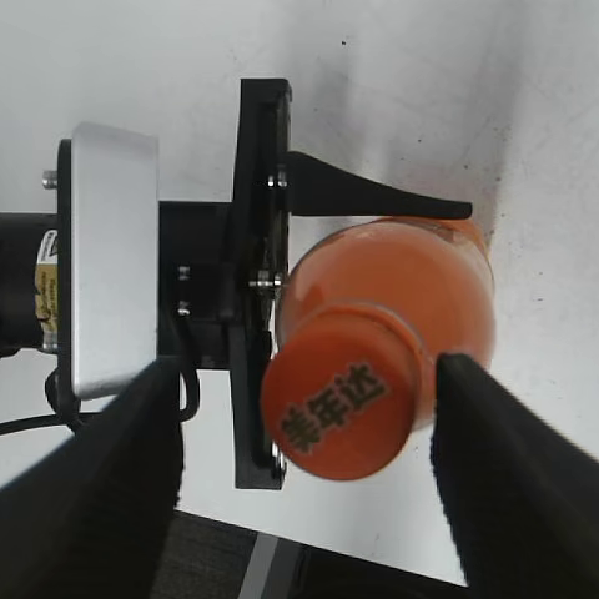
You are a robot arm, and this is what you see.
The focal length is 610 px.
What's the along-axis gap between the gripper tips and the bottle? (Unit: cm) Say it as you would aloud. Answer: Three centimetres.
Gripper aimed at the bottle, within 4 centimetres? Answer: Yes.
Where do I need to move, side to side and up and down, to be pointing at the cap? (Unit: cm) Say it as you would aloud. Answer: Right one centimetre and up one centimetre.
